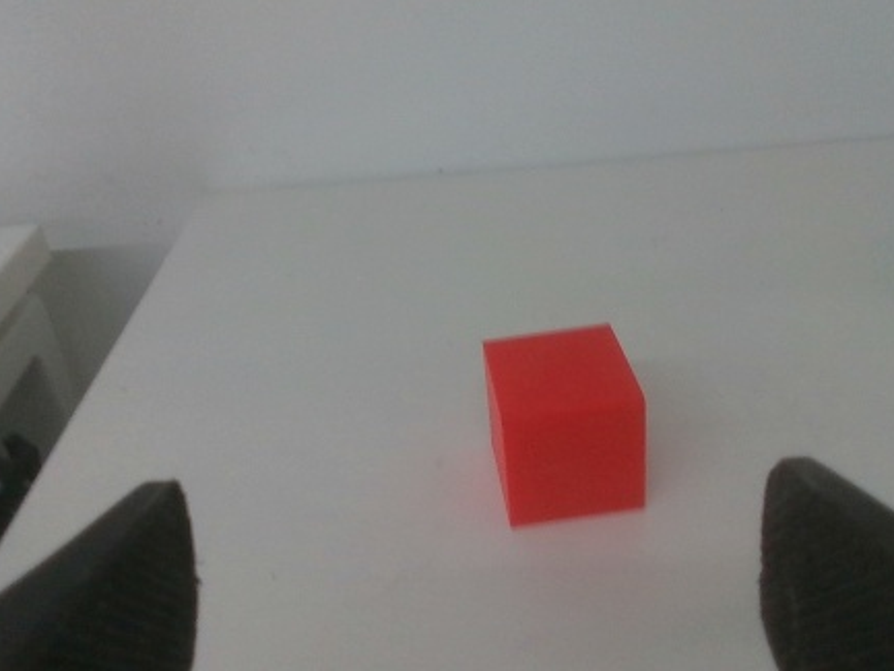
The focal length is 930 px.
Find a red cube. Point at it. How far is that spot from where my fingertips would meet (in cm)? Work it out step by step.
Where the fingertips would meet: pixel (495, 528), depth ≈ 11.9 cm
Red cube: pixel (564, 424), depth ≈ 32.4 cm
Forward = object depth − fingertip depth = 32.4 − 11.9 = 20.5 cm
Right of the fingertips ≈ 3.0 cm
Down from the fingertips ≈ 1.3 cm
Distance = √(forward² + right² + down²) = √(20.5² + 3.0² + 1.3²) = 20.8 cm
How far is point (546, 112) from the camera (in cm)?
62.7
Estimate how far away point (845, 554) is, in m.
0.095
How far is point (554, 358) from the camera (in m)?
0.350
